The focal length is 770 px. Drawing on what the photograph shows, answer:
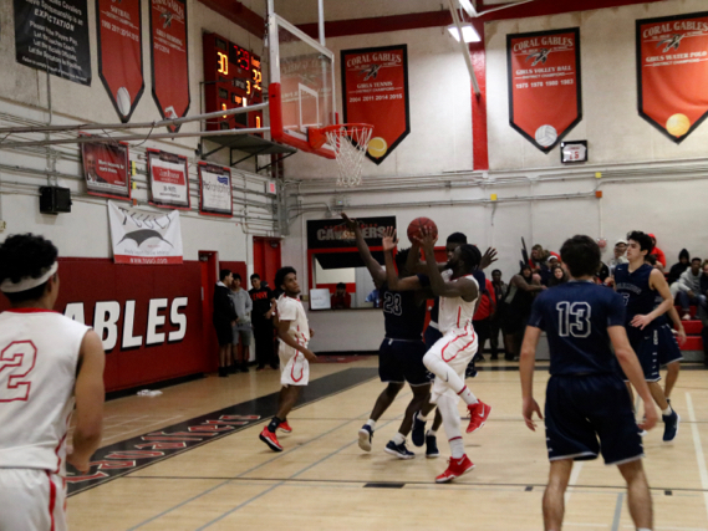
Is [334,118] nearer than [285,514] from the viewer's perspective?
No

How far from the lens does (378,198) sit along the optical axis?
18.5m

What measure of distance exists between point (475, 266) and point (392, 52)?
42.5 ft

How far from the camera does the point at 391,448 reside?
6888 mm

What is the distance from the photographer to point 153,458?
738 cm

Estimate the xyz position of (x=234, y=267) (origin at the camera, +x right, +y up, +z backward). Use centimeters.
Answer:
(-254, -5, -1632)

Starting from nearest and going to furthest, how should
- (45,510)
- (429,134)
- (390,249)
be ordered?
(45,510)
(390,249)
(429,134)

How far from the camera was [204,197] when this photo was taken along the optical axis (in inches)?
592

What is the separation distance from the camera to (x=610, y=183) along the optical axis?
17.0m

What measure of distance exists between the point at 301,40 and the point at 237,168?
244 inches

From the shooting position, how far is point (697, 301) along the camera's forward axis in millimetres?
14401

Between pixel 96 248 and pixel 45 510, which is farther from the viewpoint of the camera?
pixel 96 248

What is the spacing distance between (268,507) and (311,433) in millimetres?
2901

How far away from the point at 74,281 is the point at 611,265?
1096cm

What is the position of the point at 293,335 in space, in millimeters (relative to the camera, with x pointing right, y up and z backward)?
(-623, -712, -7845)

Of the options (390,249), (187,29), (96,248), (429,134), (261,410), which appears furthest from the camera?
(429,134)

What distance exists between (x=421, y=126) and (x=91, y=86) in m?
8.49

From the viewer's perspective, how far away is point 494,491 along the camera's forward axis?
5668 millimetres

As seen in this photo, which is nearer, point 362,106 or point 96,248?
point 96,248

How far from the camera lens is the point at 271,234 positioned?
18.2 metres

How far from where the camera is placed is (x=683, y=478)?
19.3ft

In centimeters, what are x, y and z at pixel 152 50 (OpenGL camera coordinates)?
(-358, 383, -1364)

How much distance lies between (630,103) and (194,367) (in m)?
10.9
